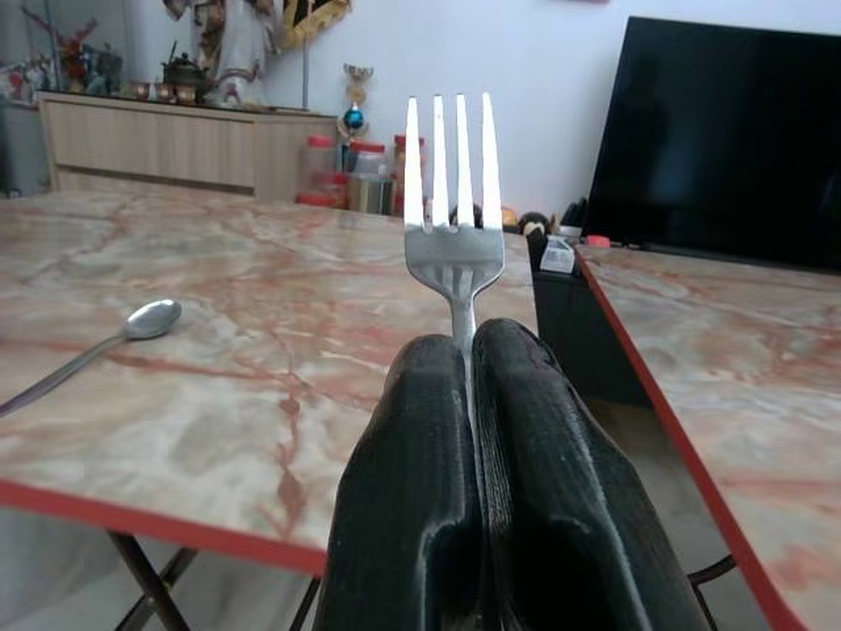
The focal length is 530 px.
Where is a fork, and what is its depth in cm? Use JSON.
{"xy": [456, 262], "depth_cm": 12.5}
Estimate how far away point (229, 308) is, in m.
0.560
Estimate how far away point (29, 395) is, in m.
0.373
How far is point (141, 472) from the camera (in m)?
0.312
